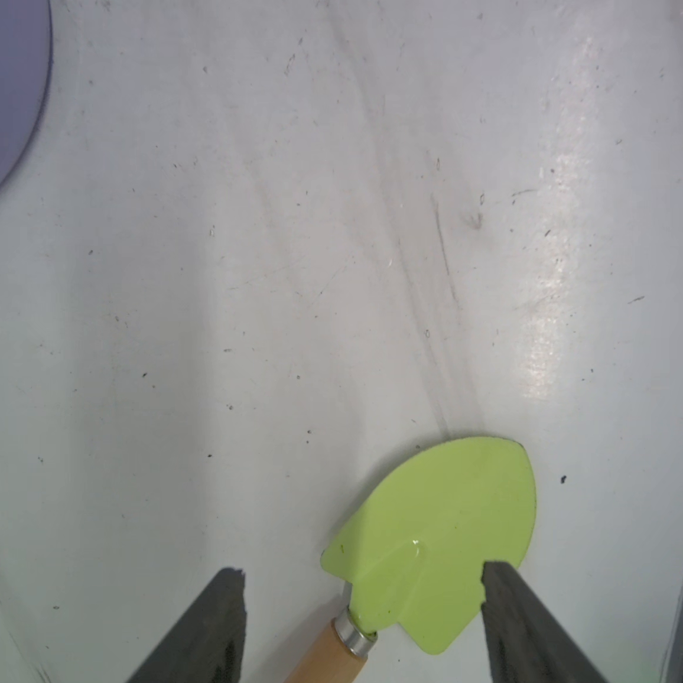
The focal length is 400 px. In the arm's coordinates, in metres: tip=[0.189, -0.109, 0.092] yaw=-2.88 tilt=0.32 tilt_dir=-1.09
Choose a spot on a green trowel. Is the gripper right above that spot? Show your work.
Green trowel: at (445, 515)
Where the gripper would land: (353, 446)
Gap right in the picture ≈ 0.040 m
Gap up in the picture ≈ -0.028 m
Picture right, in the arm's axes = (cos(yaw), sin(yaw)) = (cos(-2.88), sin(-2.88)) = (-0.966, -0.259)
Picture up, in the arm's axes = (-sin(yaw), cos(yaw)) = (0.259, -0.966)
Move = gap right * picture right + gap up * picture up = 0.040 * (-0.966, -0.259) + (-0.028) * (0.259, -0.966) = (-0.046, 0.017) m
New position = tip + move = (0.189, -0.109) + (-0.046, 0.017) = (0.143, -0.092) m
Distance to move = sqrt((-0.046)^2 + 0.017^2) = 0.049 m
Lined up (within 0.02 m)? 0.049 >= 0.02, so no
